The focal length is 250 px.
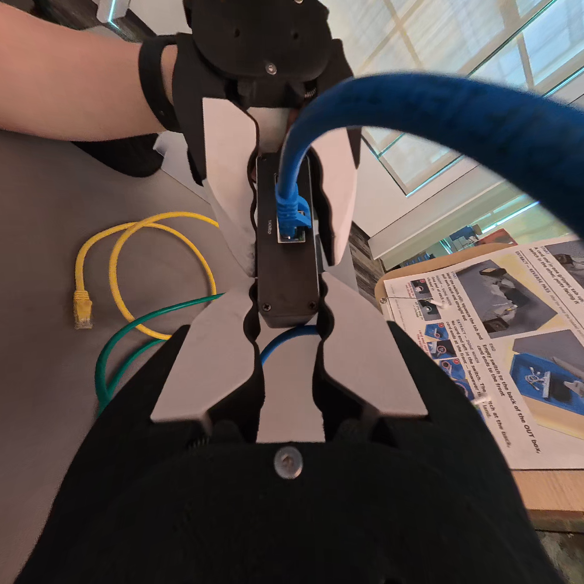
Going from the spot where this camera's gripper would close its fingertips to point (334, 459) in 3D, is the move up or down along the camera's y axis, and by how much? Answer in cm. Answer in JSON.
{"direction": "down", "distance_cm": 4.1}

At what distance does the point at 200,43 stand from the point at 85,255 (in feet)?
0.801

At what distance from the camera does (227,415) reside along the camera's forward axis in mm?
67

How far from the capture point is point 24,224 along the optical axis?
0.240 meters

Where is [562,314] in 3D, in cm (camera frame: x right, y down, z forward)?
(34.6, 2.8, 31.3)

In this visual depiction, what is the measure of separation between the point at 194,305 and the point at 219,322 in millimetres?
255

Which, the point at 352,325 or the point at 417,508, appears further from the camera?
the point at 352,325

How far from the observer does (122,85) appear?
0.214m

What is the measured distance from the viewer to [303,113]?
0.183ft

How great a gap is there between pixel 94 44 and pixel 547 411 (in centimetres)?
57.0

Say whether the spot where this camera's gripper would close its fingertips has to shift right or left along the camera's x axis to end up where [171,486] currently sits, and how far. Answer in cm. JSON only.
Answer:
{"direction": "left", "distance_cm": 2.2}

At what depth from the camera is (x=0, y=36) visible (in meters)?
0.198

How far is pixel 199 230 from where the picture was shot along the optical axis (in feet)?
1.303

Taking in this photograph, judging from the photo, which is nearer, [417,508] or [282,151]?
[417,508]

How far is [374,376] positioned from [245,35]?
16.9 cm

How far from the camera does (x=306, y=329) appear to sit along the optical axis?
130mm

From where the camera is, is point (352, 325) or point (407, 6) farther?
point (407, 6)

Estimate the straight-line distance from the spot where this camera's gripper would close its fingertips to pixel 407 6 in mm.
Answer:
3084

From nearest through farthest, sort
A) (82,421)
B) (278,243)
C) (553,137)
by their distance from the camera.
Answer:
(553,137)
(278,243)
(82,421)

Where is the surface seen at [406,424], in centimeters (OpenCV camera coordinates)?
(2.9, 3.3, 6.1)

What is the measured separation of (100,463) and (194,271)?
12.68 inches

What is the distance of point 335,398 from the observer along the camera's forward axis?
6.9 centimetres

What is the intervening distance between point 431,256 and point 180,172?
3864 mm

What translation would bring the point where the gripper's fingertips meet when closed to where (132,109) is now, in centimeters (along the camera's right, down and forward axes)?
(-14.7, -16.2, 8.2)

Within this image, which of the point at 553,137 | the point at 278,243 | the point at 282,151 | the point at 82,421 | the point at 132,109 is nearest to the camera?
the point at 553,137

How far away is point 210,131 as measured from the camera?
4.87 inches

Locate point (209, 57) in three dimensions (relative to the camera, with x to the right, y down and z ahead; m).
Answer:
(-0.040, -0.115, 0.120)
